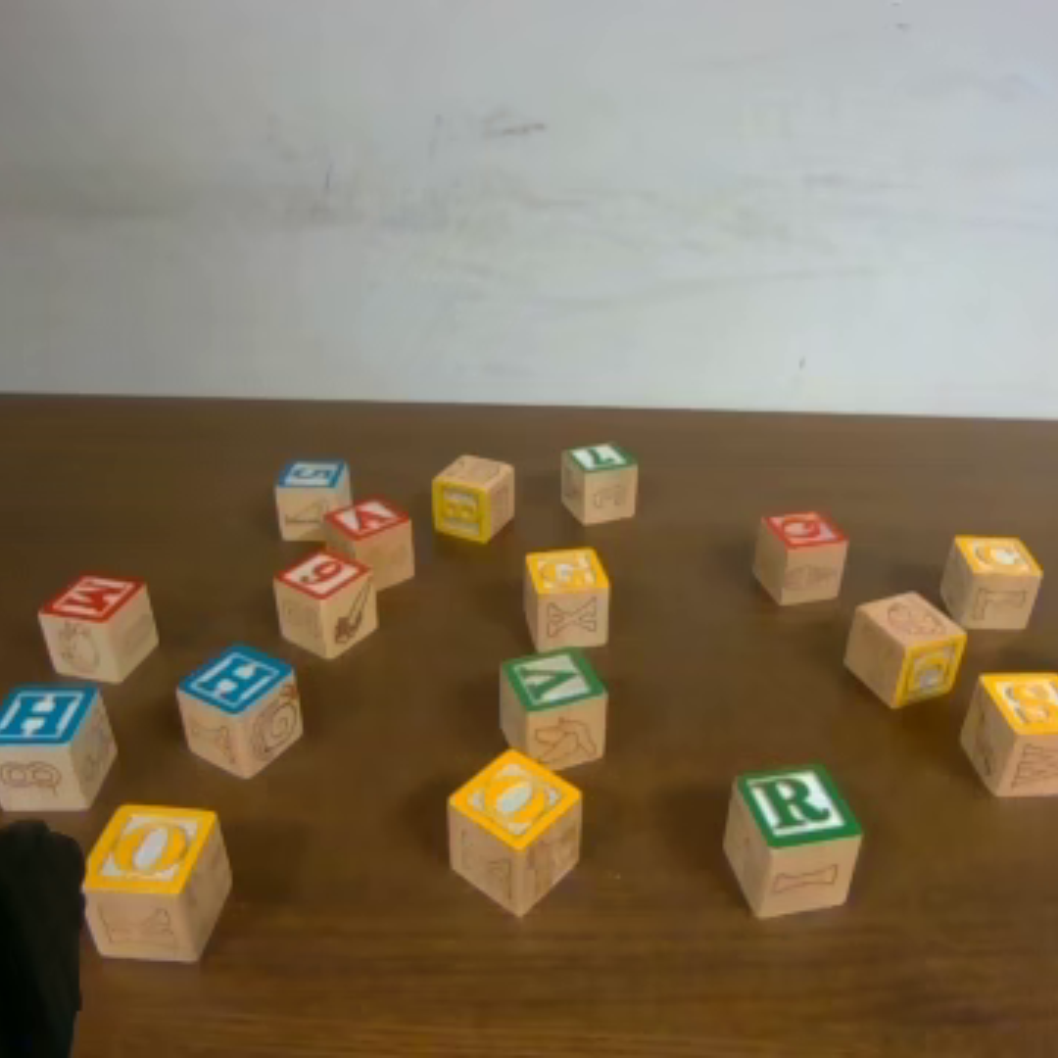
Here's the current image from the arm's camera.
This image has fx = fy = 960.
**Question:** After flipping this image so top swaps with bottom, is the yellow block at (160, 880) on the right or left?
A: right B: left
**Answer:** B: left

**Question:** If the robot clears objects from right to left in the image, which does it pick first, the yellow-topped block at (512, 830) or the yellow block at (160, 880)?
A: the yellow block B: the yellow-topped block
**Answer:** B: the yellow-topped block

